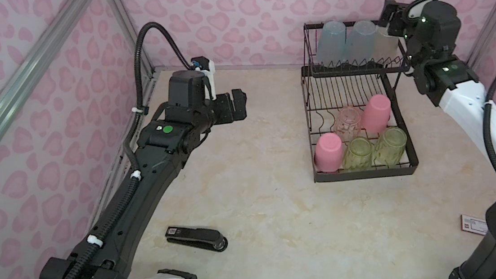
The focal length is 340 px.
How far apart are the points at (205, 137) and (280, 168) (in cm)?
33.6
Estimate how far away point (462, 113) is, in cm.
55.1
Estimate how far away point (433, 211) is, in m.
0.898
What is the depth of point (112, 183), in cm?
99.8
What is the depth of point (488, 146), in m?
0.471
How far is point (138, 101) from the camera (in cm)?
59.8
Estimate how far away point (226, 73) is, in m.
1.214
